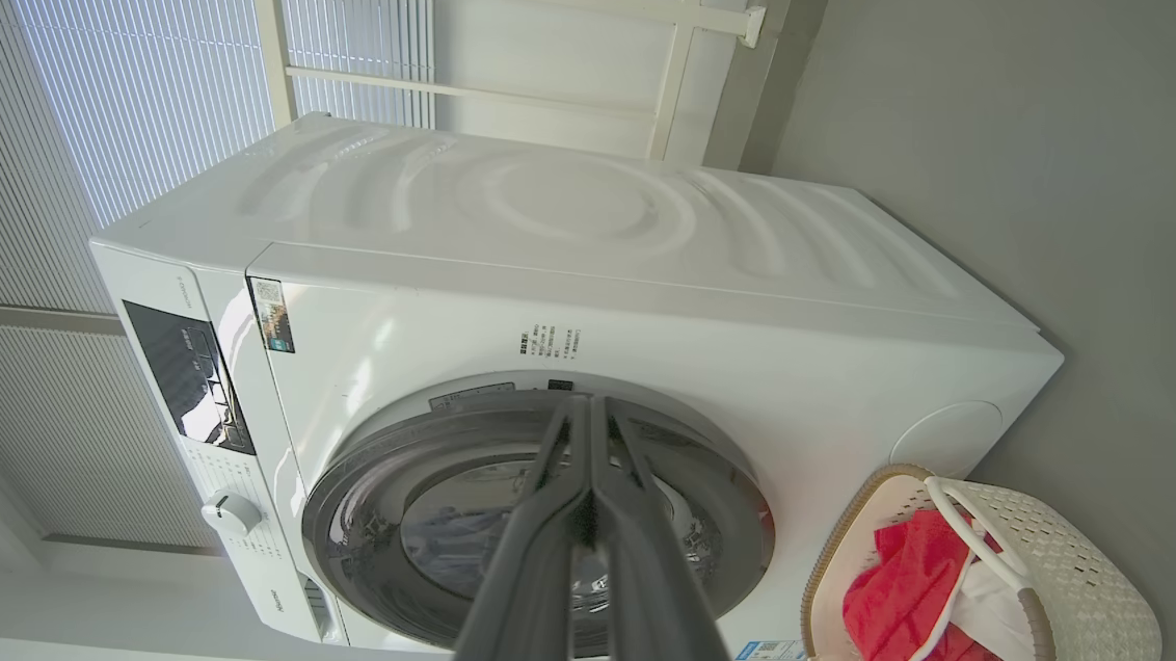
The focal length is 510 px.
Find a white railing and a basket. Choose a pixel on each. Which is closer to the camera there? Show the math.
White railing: pixel (683, 10), depth: about 102.1 cm
Basket: pixel (1089, 613), depth: about 32.1 cm
Depths: 32.1 < 102.1
Closer to the camera: basket
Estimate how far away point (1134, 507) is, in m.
0.376
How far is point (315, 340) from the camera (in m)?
0.413
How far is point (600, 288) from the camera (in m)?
0.418
